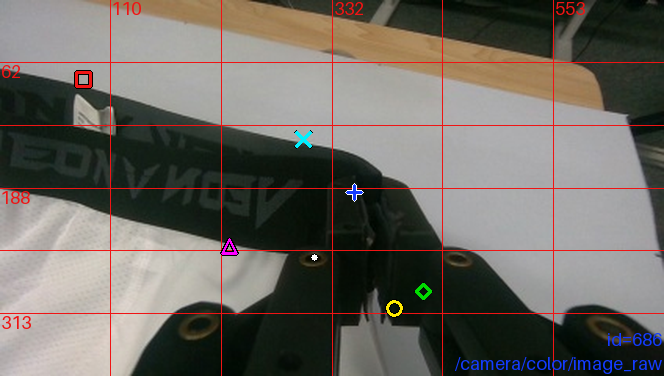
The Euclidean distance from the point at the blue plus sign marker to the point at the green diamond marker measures 3.7 cm.
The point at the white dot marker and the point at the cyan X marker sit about 18.1 cm from each other.
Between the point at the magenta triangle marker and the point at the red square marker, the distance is 21.5 cm.
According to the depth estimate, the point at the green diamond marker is 7.5 cm from the camera.
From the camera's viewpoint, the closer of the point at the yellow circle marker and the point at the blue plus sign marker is the point at the yellow circle marker.
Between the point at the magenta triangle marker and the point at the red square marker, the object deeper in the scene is the point at the red square marker.
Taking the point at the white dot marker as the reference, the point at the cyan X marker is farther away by 17.3 cm.
